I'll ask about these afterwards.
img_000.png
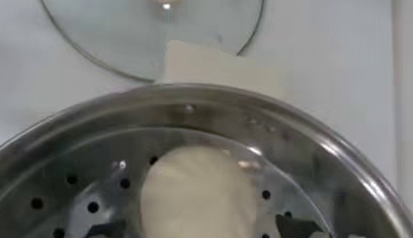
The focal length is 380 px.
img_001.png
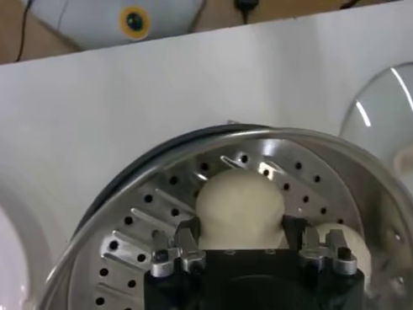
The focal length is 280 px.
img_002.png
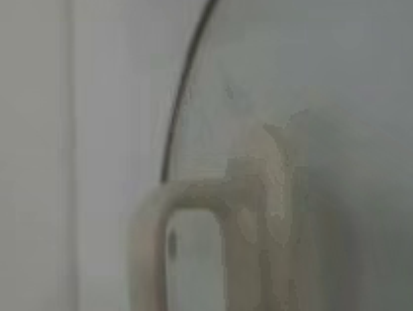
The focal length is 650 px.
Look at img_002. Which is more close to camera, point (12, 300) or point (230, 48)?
Point (230, 48).
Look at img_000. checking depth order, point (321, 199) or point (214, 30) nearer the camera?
Point (321, 199).
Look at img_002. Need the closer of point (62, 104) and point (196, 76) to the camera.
Point (196, 76).
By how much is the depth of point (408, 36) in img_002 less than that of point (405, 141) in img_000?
325 mm.
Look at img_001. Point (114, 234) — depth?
About 224 mm.
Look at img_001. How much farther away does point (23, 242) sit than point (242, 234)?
About 123 mm.
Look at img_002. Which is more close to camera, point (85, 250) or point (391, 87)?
Point (391, 87).
